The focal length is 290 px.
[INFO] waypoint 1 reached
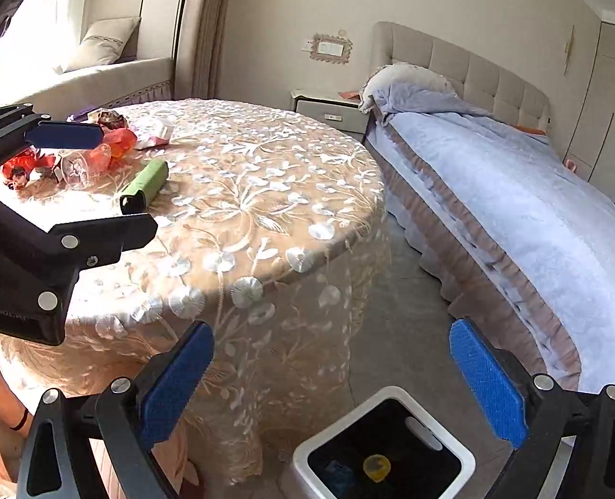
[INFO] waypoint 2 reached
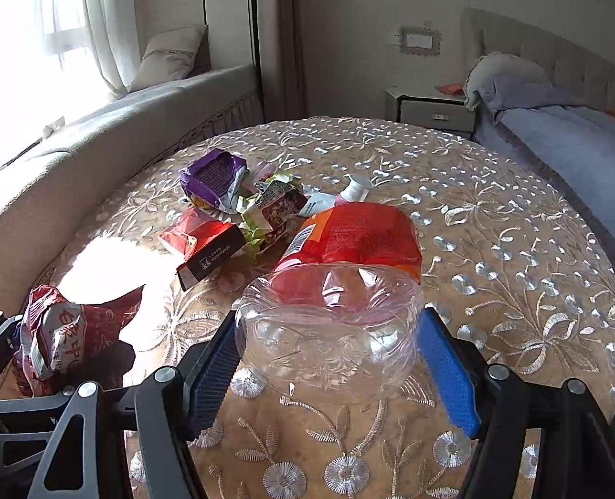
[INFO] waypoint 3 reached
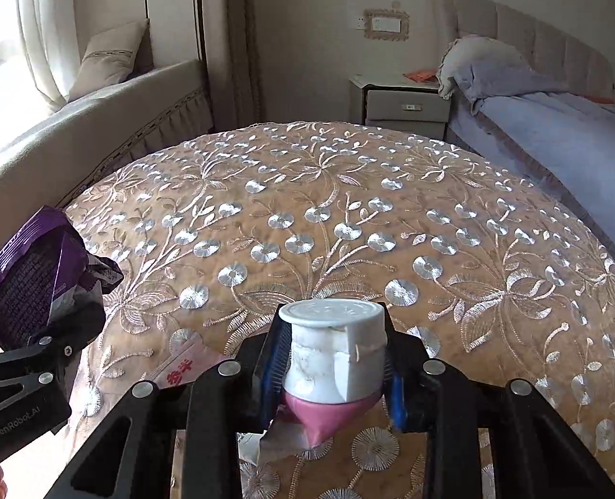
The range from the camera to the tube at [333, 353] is 8.5 centimeters.
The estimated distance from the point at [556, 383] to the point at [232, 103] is 136.5 centimeters.
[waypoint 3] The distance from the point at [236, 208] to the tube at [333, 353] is 23.3 centimeters.
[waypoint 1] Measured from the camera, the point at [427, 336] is 85.9 centimeters away.
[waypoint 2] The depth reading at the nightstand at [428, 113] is 136.1 centimeters.
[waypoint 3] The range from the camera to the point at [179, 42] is 98.0 centimeters.
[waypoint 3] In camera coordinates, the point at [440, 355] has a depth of 16.0 centimeters.
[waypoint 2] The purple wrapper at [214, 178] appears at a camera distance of 32.6 centimeters.
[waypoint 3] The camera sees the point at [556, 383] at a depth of 12.6 centimeters.
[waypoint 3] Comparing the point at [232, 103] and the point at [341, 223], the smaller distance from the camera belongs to the point at [341, 223].
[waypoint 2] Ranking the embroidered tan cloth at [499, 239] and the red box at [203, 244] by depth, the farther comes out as the embroidered tan cloth.
